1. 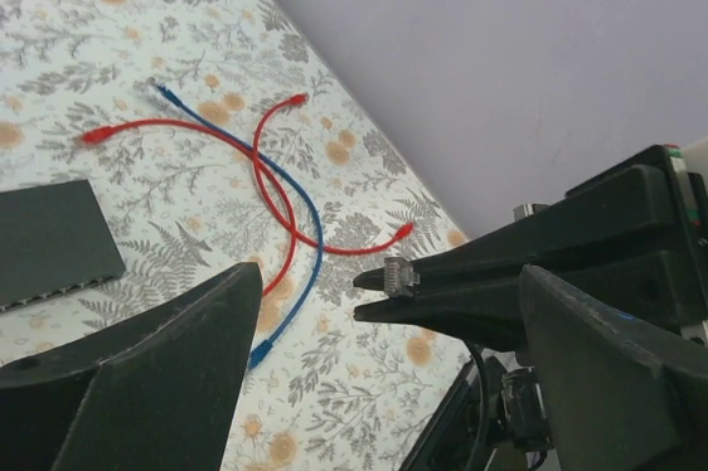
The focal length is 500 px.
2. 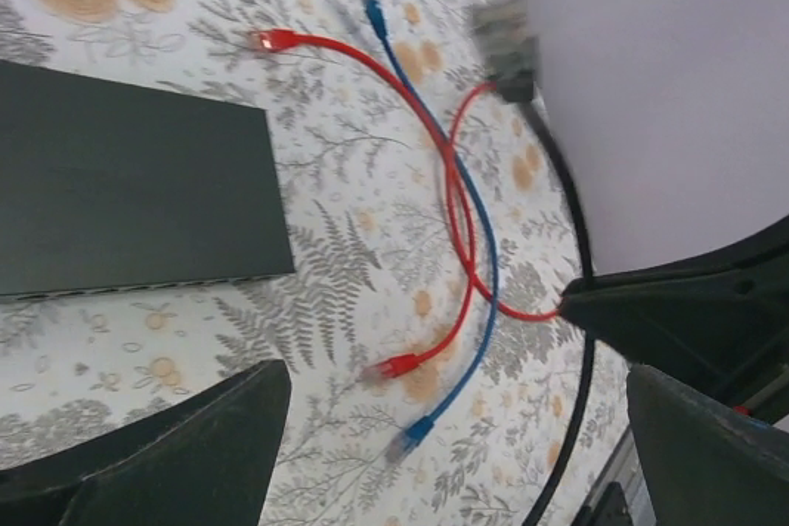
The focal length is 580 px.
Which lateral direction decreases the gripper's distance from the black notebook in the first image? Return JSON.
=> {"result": "left"}
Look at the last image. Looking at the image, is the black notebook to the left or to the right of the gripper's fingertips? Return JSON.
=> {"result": "left"}
